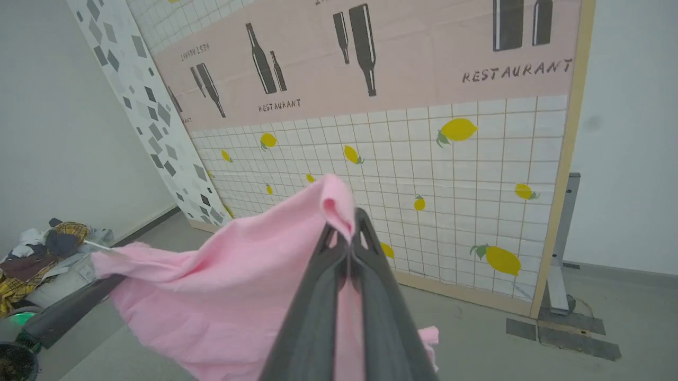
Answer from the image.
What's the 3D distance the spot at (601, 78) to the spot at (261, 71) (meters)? About 0.748 meters
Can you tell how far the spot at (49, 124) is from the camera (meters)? About 1.245 meters
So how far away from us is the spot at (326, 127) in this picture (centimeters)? About 67.5 centimeters
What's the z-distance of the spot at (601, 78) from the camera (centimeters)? About 48.1 centimeters
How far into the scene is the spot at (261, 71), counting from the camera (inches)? About 27.1 inches
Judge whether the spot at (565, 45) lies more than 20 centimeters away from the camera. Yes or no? Yes
